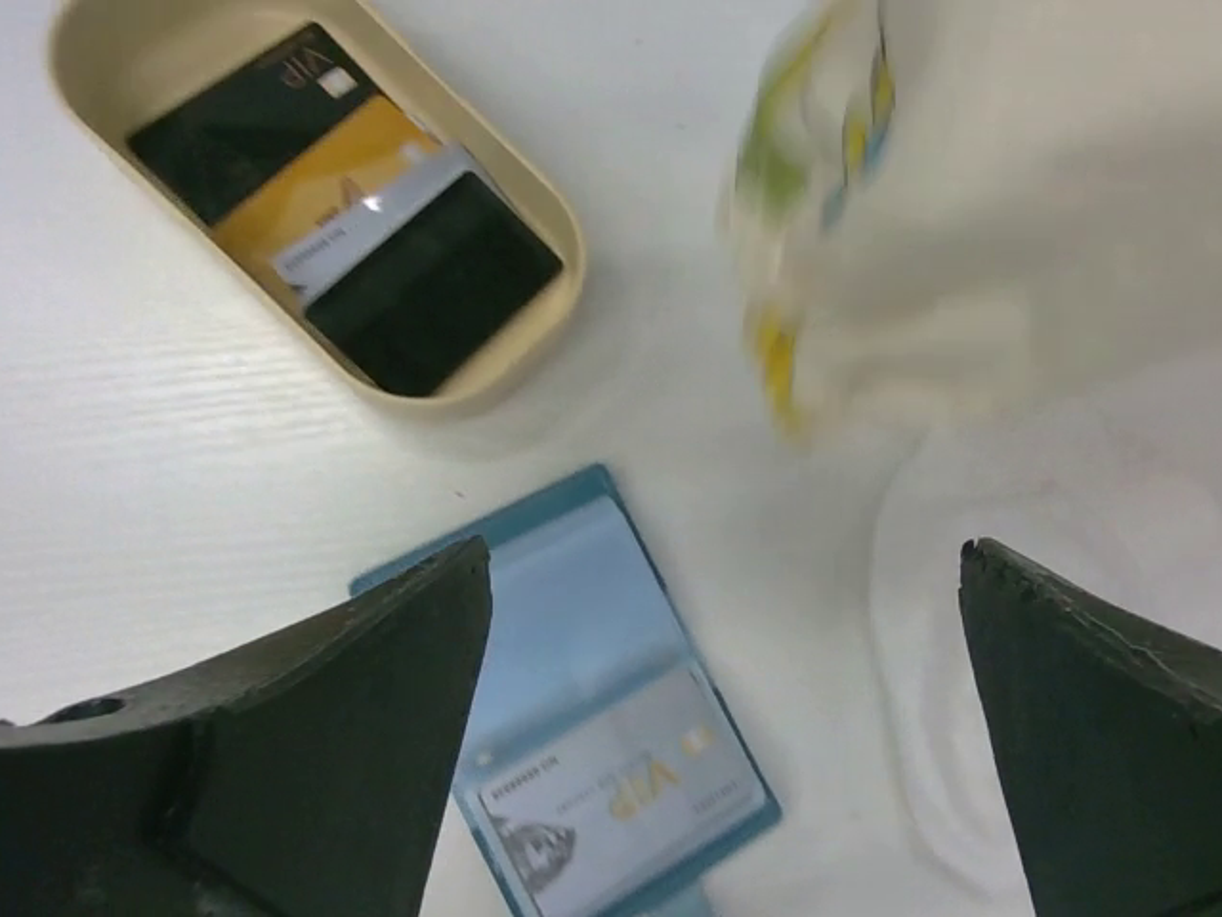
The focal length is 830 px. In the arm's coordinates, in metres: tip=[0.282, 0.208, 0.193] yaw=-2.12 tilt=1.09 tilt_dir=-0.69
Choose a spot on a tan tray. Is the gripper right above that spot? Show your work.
Tan tray: pixel (142, 52)
Where the gripper would land: (606, 584)
Offset right in the image ≈ -0.177 m
Offset up in the image ≈ 0.192 m
Image right, in the arm's axes = (cos(yaw), sin(yaw)) = (cos(-2.12), sin(-2.12)) = (-0.522, -0.853)
Image up, in the arm's axes = (-sin(yaw), cos(yaw)) = (0.853, -0.522)
Move = offset right · image right + offset up · image up = -0.177 · (-0.522, -0.853) + 0.192 · (0.853, -0.522) = (0.256, 0.051) m
Target = tip + move = (0.282, 0.208) + (0.256, 0.051) = (0.538, 0.259) m
Length of the move = √(0.256² + 0.051²) = 0.261 m
Lined up (within 0.02 m)? 0.261 ≥ 0.02, so no
